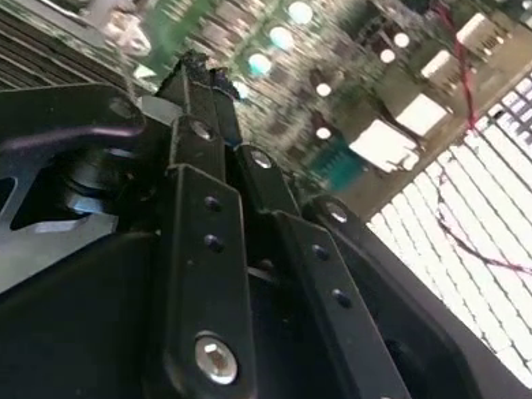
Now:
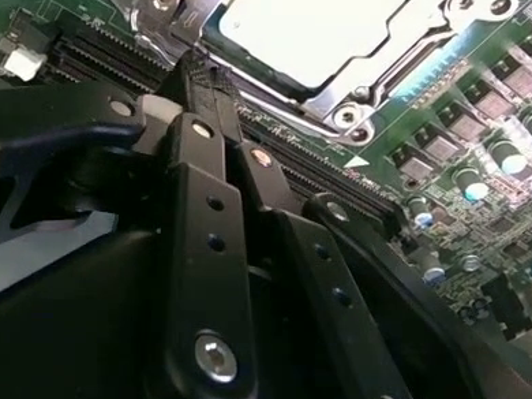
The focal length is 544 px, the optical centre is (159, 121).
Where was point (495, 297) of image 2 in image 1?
hidden
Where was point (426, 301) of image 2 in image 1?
on the gripper
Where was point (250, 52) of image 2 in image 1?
out of view
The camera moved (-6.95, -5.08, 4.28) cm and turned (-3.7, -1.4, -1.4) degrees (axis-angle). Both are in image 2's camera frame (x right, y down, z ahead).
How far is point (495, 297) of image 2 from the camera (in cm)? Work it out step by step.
Match in image 1: hidden, so can't triangulate
Depth by eye ≈ 21.7 cm
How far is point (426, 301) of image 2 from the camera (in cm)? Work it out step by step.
Match in image 1: it moves with the camera, so can't triangulate
Depth by eye ≈ 9.8 cm
